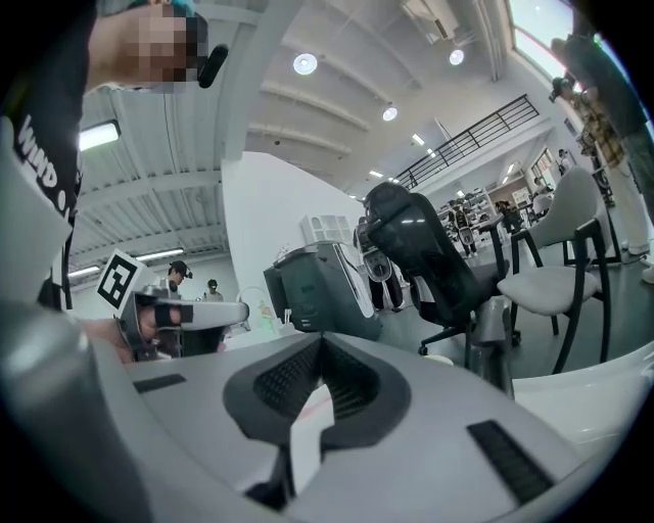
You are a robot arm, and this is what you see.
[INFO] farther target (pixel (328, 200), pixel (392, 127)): Pixel (392, 127).
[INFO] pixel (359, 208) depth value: 13.2 ft.
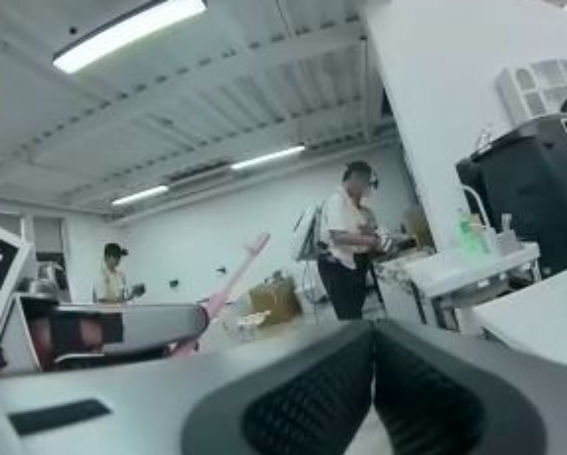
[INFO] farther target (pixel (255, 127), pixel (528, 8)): Pixel (255, 127).
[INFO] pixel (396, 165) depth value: 14.8 ft.
